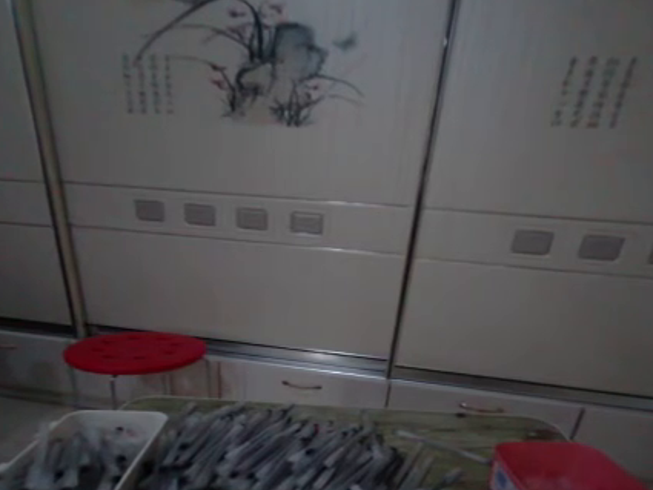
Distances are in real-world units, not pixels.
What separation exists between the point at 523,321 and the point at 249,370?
79.4 cm

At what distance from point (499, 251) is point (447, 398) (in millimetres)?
534

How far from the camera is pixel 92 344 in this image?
1238 millimetres

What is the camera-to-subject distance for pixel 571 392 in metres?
1.190

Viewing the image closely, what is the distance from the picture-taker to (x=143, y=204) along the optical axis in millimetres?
1470

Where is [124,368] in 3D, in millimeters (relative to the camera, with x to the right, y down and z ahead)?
(-491, 393, 1149)

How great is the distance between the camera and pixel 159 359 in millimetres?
1175

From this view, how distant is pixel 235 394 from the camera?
1.411m

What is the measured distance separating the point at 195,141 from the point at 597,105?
0.910 m

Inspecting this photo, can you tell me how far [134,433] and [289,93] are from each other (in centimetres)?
103.7

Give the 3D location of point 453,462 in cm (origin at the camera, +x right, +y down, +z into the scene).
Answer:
(16.7, 37.4, 56.6)

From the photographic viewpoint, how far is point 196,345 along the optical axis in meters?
1.259

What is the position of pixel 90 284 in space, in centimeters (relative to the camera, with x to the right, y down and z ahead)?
(-73.9, 17.3, 159.2)

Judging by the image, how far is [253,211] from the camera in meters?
1.376

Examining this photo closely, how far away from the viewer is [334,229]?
131.4cm

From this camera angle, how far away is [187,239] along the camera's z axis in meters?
1.450
